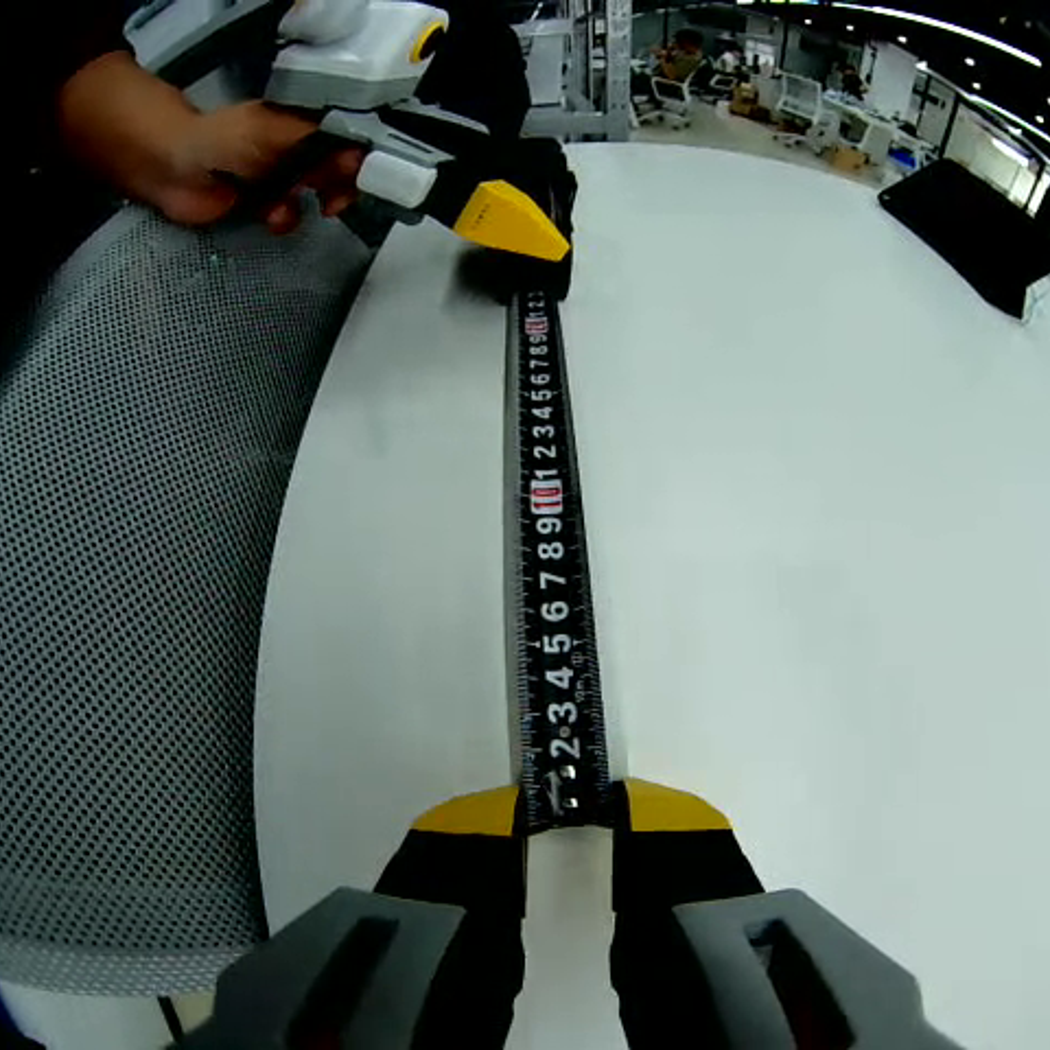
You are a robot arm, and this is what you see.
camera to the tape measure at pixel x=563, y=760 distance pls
~11.2 cm.
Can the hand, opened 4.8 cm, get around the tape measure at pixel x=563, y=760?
Yes.
